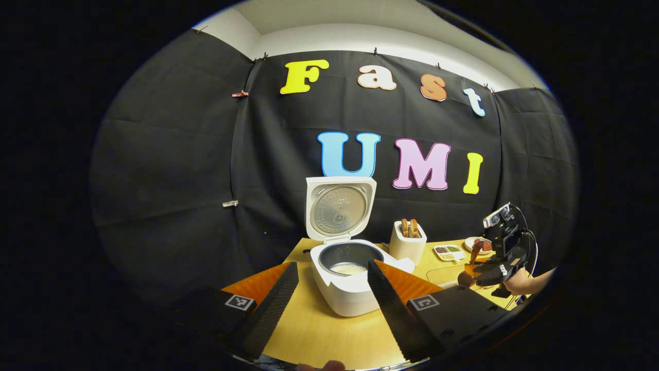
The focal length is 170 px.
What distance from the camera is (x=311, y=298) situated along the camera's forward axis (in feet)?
1.36

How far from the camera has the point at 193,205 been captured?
0.56 metres

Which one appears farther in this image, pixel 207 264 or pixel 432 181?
pixel 432 181

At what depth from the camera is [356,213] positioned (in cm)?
56.8

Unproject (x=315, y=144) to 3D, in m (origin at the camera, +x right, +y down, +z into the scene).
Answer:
(-0.086, -0.273, 0.836)

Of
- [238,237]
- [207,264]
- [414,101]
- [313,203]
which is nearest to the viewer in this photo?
[313,203]

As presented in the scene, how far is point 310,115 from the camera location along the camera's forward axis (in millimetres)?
809

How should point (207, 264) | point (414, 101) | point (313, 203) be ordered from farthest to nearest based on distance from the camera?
point (414, 101), point (207, 264), point (313, 203)

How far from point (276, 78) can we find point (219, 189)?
2.744 ft

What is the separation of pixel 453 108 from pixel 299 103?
974mm

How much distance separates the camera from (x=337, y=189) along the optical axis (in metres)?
0.50

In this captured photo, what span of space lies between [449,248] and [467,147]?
71.1 centimetres

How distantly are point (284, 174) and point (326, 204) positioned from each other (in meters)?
0.43

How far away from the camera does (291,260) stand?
64.7 cm

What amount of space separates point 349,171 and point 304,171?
23.6 cm

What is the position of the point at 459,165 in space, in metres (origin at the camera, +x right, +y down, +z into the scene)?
(0.789, -0.169, 0.786)

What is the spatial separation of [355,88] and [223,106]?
756 mm

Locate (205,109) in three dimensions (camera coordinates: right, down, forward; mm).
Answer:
(-623, -449, 540)

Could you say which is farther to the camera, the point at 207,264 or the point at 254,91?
the point at 254,91

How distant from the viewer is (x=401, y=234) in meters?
0.60

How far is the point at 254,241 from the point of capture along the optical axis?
91.7cm

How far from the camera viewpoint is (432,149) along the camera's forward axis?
78.6 cm

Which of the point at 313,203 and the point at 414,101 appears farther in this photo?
the point at 414,101
